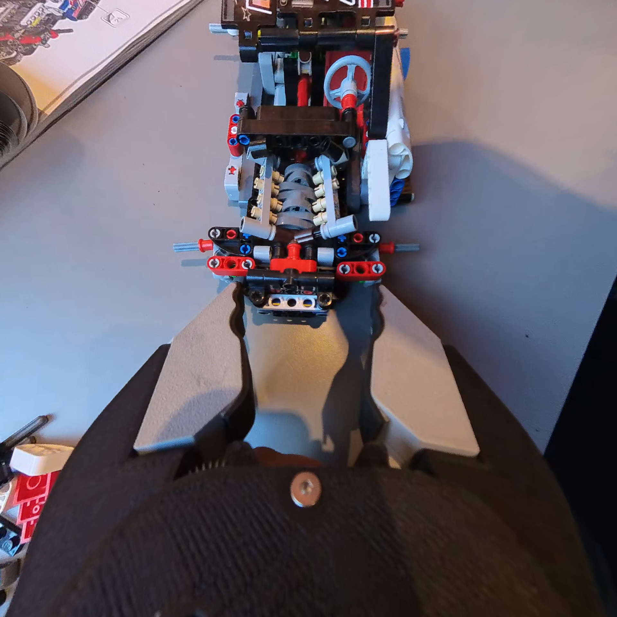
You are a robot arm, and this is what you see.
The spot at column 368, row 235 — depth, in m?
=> It's 0.127 meters away.
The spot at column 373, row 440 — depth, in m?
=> It's 0.074 meters away.
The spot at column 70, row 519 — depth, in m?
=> It's 0.049 meters away.
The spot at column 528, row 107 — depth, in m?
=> It's 0.182 meters away.
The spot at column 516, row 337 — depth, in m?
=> It's 0.146 meters away.
